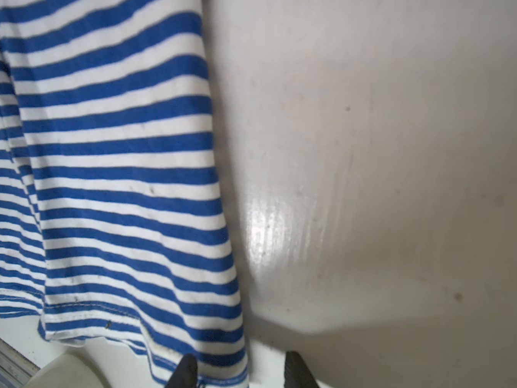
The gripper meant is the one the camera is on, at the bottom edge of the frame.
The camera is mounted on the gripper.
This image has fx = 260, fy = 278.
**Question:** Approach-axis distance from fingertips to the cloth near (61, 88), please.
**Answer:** 1.8 in

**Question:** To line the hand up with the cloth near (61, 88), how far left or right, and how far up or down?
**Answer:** 2.7 in left / 3.4 in up

